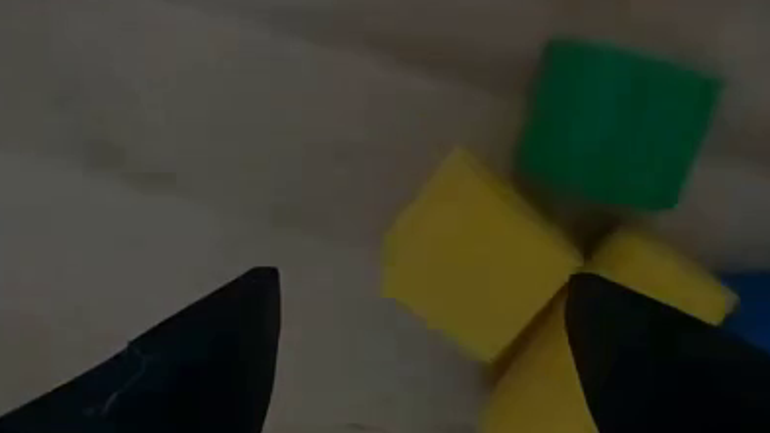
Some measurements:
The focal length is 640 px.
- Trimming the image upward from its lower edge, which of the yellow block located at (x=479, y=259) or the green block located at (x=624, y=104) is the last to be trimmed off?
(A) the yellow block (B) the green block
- B
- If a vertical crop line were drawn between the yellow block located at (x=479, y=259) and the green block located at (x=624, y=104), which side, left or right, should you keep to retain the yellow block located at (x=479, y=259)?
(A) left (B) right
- A
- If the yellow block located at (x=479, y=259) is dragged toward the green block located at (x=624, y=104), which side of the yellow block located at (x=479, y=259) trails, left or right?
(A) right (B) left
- B
